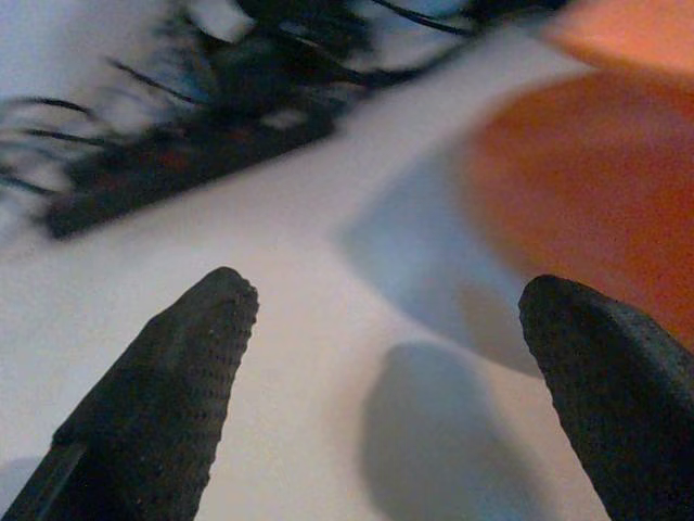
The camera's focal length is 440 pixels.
> In this image, is point (478, 416) over 70 mm away from the camera?
Yes.
> Point (534, 293) — depth (millimetres)? Leave out the unit.
96
> How far from the camera would you say point (174, 481) is (millimetres)? Leave out the unit.
65
> is point (380, 482) further away than 50 mm from cam
Yes.
> depth of point (210, 330)
In millimetres, please. Leave out the unit.
77
> From where this photo was taken, how far away is point (558, 316) (millimetres)? Leave out the unit.
85
